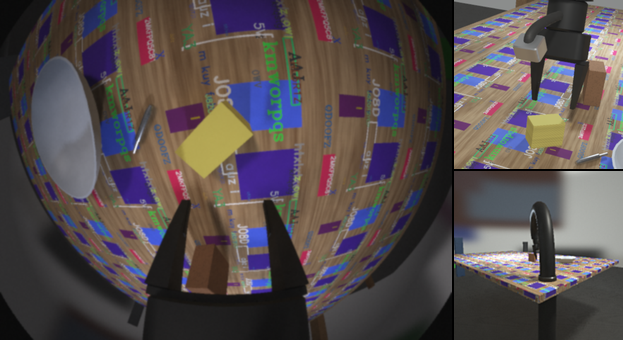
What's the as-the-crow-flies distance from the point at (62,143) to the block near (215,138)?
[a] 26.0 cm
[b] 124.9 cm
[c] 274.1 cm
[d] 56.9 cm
[a] 26.0 cm
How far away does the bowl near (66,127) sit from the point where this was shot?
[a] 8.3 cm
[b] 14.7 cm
[b] 14.7 cm
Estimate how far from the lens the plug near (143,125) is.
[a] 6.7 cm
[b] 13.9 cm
[b] 13.9 cm
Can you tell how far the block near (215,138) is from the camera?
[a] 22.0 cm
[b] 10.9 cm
[b] 10.9 cm
